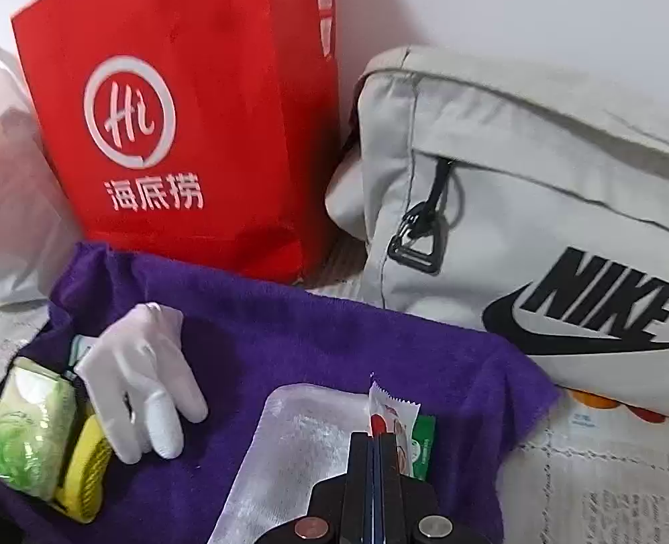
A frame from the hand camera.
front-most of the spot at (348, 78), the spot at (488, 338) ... The spot at (488, 338)
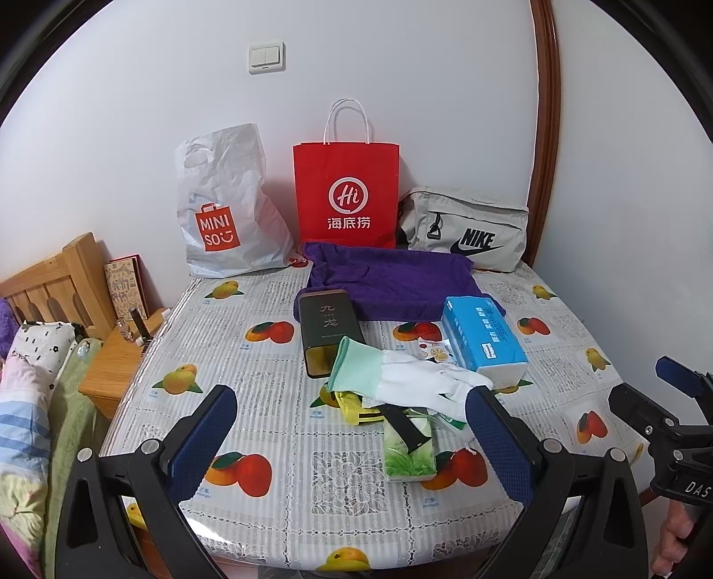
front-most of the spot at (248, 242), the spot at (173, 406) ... The spot at (173, 406)
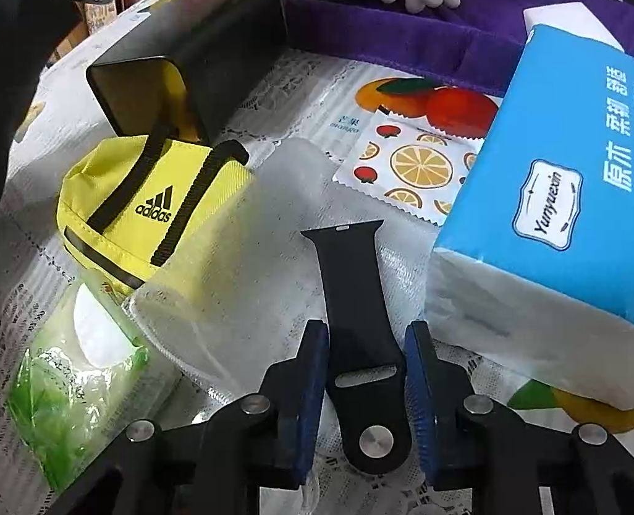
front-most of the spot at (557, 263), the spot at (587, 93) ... The spot at (557, 263)
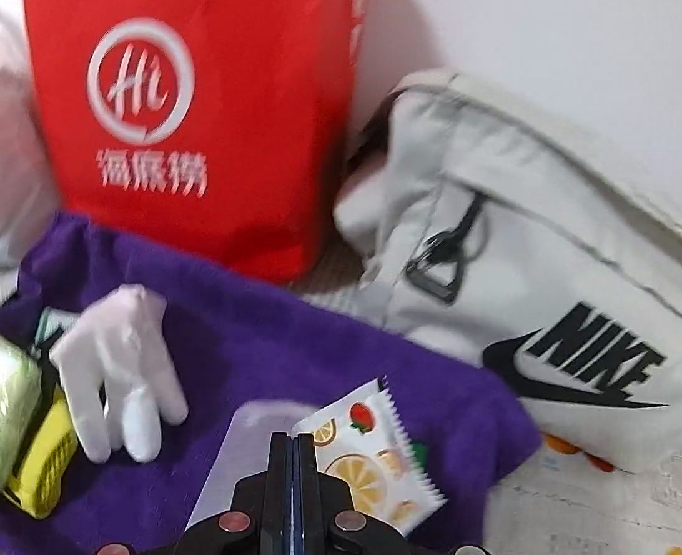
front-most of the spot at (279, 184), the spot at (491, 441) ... The spot at (491, 441)
